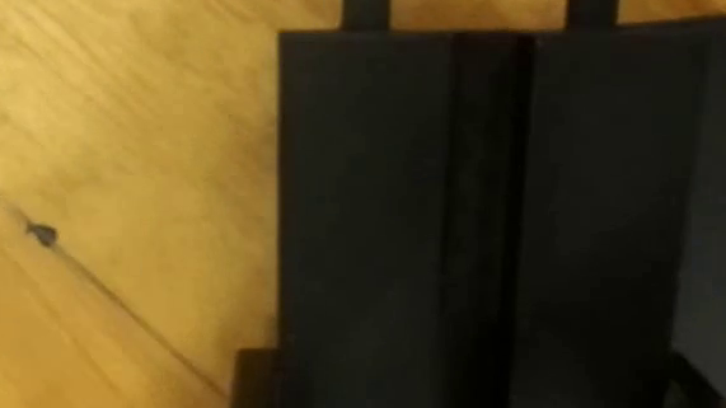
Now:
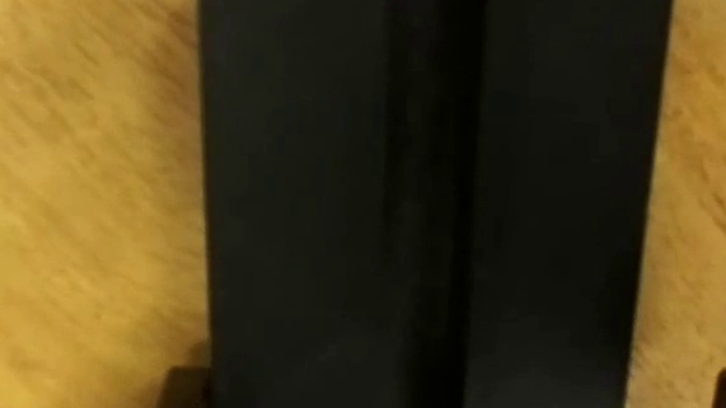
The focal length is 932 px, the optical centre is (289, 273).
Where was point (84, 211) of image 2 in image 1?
hidden
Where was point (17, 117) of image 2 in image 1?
[250, 161]
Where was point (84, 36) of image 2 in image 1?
hidden
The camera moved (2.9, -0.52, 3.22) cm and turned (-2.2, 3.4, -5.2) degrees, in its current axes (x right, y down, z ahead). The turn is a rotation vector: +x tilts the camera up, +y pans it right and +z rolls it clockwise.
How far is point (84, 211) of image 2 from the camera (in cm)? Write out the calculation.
In image 1: hidden, so can't triangulate
Estimated depth ≈ 16.1 cm
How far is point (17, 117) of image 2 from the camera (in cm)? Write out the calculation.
In image 1: (250, 161)
Lens distortion: small
Without the rotation = (250, 161) rotated by (2.2, -3.4, 5.2) degrees = (206, 118)
Shift in x = 206 - 17 = 189 px
Pixels from centre = 206 - 289 = -83 px
Depth = (focal length × move right - pixels from centre × move ahead) / shift = (932 × 2.9 - (-83) × 3.22) / 189 = (2702.8 - (-267.26)) / 189 = 2970.06 / 189 = 15.7 cm
